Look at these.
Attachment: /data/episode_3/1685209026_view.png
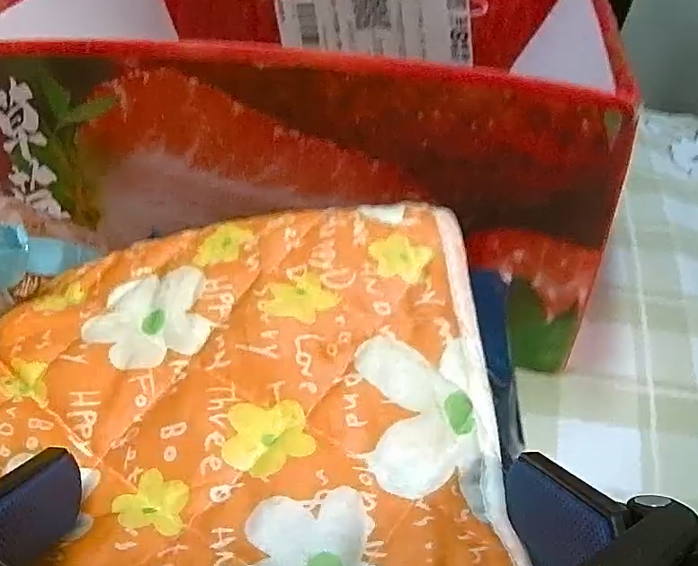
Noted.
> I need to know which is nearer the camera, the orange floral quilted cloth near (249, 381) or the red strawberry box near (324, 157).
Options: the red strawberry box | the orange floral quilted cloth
the orange floral quilted cloth
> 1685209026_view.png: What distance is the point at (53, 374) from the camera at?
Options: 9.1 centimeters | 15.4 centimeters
15.4 centimeters
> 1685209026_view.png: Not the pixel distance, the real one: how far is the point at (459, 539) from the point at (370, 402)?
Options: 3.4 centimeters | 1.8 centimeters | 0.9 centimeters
3.4 centimeters
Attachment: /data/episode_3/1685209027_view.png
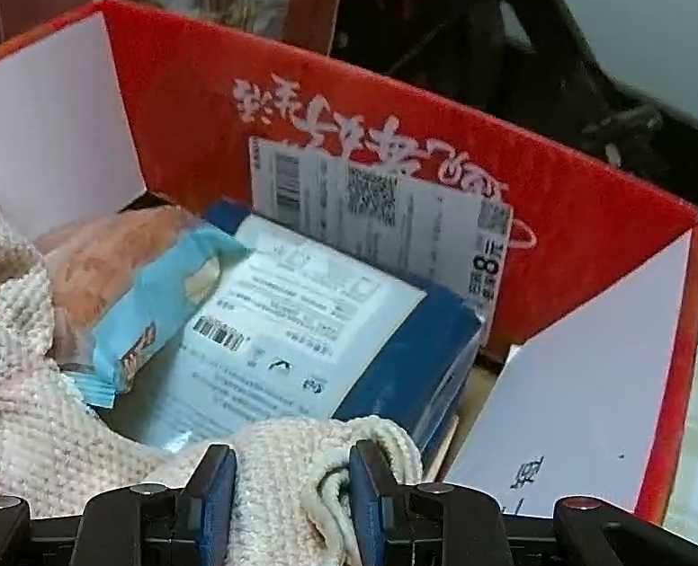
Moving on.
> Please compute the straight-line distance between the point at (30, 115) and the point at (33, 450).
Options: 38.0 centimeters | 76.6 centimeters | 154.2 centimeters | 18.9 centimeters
18.9 centimeters
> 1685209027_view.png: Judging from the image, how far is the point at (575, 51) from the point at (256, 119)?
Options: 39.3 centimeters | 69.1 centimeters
69.1 centimeters
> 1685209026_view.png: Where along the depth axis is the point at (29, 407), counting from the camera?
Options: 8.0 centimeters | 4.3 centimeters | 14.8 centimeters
14.8 centimeters
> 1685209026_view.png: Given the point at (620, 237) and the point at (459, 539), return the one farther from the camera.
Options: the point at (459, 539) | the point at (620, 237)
the point at (620, 237)
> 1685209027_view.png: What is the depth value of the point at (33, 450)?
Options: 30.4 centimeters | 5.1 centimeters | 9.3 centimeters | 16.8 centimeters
16.8 centimeters
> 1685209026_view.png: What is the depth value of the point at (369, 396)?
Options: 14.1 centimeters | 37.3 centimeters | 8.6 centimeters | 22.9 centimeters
14.1 centimeters
